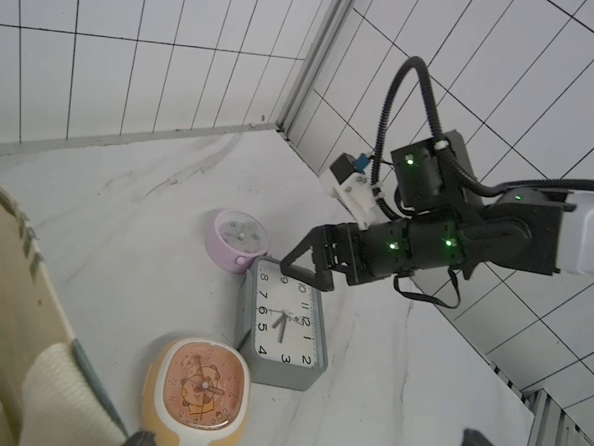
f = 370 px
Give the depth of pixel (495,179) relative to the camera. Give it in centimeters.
63.7
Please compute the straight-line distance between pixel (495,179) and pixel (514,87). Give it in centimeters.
13.7
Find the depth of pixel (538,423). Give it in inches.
23.5
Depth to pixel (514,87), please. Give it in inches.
23.3
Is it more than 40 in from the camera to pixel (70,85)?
no
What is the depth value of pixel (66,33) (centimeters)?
46.0
